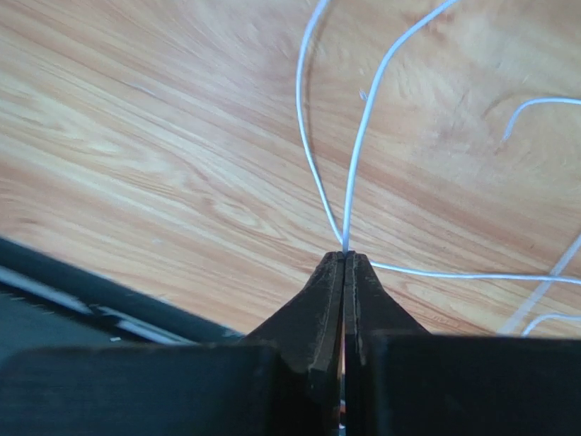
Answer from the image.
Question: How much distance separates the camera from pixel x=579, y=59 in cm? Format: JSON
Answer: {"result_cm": 19.1}

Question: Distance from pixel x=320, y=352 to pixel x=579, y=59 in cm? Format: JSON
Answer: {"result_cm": 19.8}

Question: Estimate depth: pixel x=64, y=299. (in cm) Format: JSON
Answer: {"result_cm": 30.3}

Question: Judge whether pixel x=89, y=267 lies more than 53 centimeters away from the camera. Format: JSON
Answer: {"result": false}

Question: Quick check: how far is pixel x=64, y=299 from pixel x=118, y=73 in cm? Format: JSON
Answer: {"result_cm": 15.1}

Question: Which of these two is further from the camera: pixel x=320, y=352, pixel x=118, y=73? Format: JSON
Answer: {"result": "pixel x=118, y=73"}

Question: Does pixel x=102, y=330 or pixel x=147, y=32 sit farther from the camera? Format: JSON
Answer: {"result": "pixel x=102, y=330"}

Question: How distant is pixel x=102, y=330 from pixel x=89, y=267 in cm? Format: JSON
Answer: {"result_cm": 4.6}

